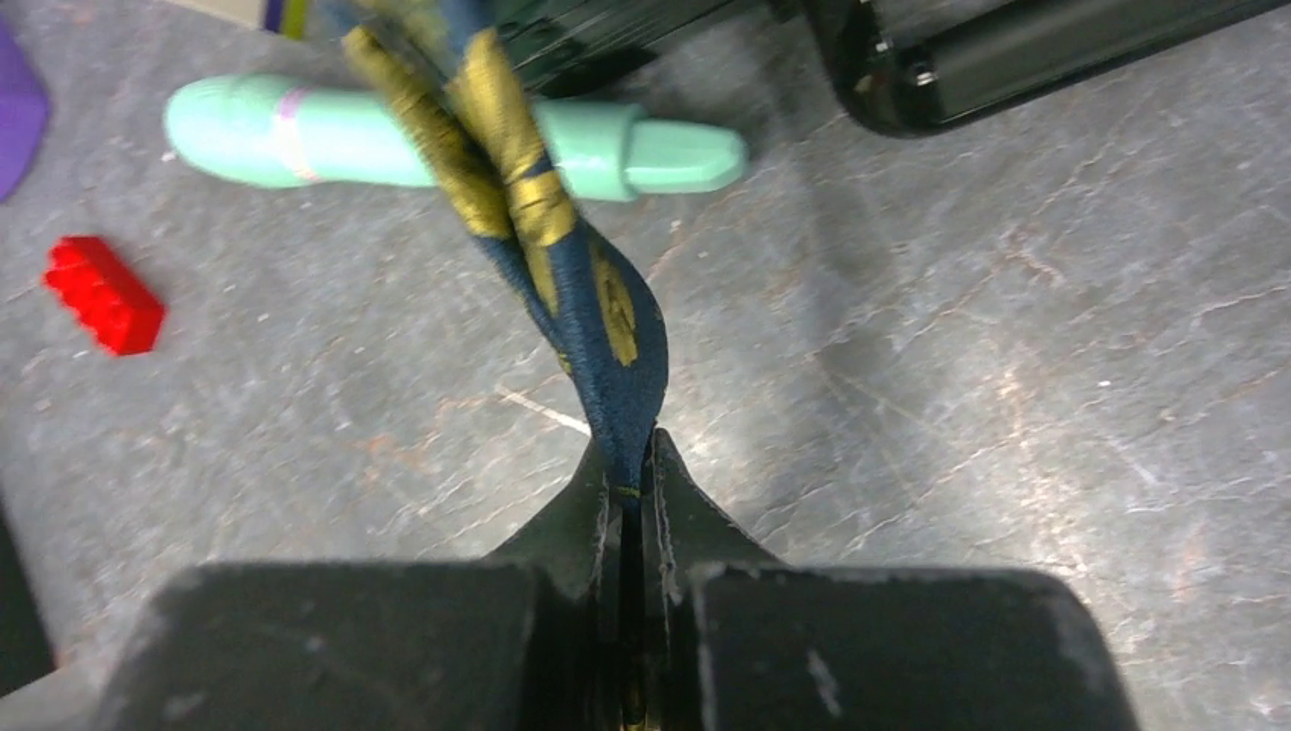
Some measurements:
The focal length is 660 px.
Input: Hey, how wide's the red block? I need it in inches. Digits only.
Output: 1.4
Input: camera to the red block distance pls
I need it in inches. Digits only.
Output: 13.3
